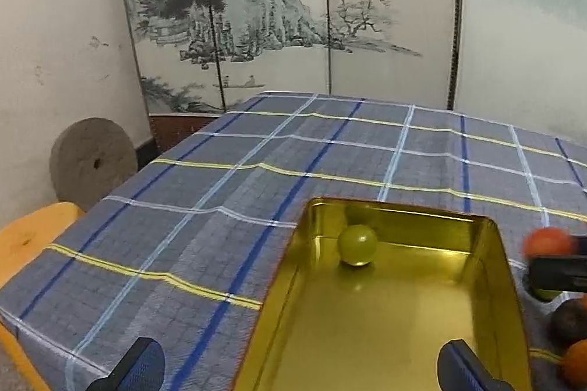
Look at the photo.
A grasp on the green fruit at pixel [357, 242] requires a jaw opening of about 3.4 centimetres.
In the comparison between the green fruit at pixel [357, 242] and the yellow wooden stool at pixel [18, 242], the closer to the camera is the green fruit.
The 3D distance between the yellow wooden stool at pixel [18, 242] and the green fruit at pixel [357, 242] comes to 77.6 centimetres.
